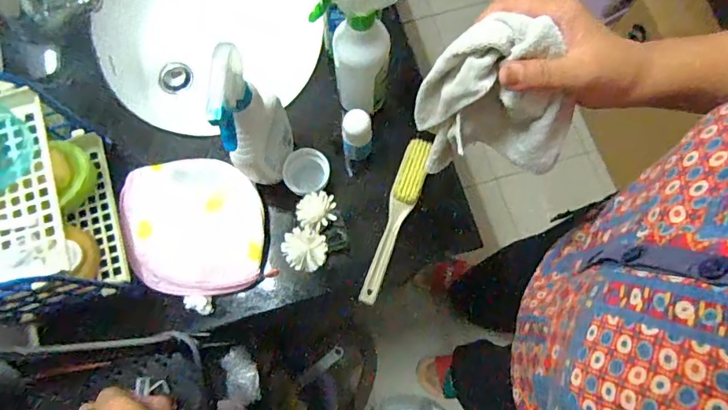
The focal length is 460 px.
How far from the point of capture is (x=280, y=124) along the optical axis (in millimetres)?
591

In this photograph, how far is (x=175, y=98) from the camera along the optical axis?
2.820 feet

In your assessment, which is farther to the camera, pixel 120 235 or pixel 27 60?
pixel 27 60

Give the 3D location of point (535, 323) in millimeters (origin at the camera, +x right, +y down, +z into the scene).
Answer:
(166, 115, 448)

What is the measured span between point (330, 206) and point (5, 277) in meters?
0.33

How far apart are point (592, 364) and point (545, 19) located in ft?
0.72

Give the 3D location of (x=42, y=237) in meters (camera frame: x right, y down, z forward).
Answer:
(-0.322, 0.033, 0.464)

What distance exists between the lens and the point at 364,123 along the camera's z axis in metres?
0.57

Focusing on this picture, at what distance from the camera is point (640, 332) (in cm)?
24.3

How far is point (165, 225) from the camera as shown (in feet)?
1.99

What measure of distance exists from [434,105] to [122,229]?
44.6 cm

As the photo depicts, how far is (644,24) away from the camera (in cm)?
113.8

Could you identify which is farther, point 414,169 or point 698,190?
point 414,169

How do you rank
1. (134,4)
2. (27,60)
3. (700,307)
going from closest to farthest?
(700,307) → (27,60) → (134,4)

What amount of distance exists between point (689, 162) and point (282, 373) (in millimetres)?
917

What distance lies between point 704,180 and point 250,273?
0.48 m

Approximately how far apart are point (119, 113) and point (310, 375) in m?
0.66

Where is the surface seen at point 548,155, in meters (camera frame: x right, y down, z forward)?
(0.148, -0.039, 0.371)

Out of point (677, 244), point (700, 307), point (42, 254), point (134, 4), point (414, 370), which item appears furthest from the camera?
point (414, 370)

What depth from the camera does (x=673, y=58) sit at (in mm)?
342

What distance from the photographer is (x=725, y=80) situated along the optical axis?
1.107 feet

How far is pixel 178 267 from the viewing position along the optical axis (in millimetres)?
590
